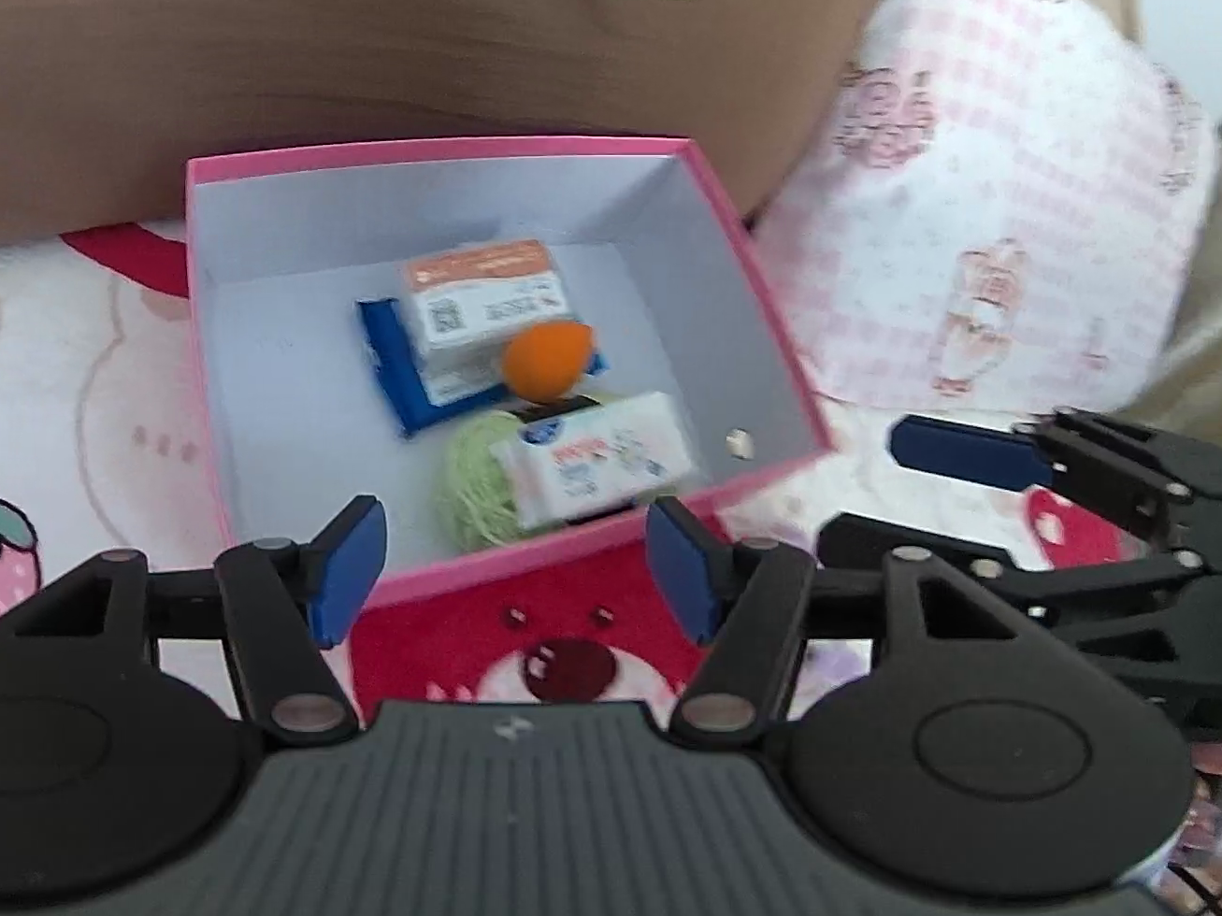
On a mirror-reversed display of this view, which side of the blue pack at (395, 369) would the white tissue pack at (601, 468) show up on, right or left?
left

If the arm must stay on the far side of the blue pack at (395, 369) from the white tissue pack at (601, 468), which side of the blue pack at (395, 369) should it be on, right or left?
left

